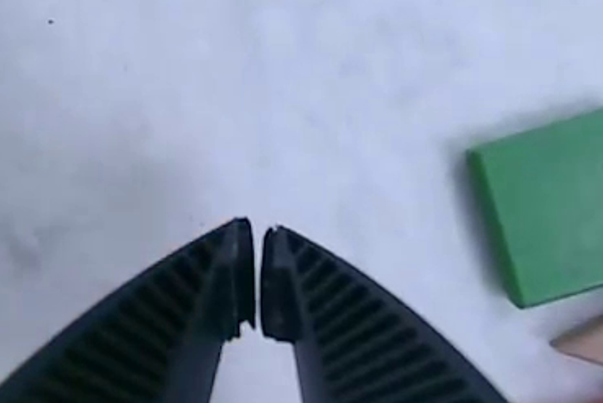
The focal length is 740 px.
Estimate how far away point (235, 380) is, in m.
0.18
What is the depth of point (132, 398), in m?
0.09
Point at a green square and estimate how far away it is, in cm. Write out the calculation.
Location: (569, 190)
Endpoints: (550, 125), (596, 286)
Apparent size = √((596 − 550)² + (286 − 125)²) = 167 px
Actual size ≈ 3.7 cm
Distance from the camera = focal length × actual size ÷ apparent size = 740 × 3.7 ÷ 167 = 16.4 cm
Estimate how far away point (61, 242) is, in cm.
17.8
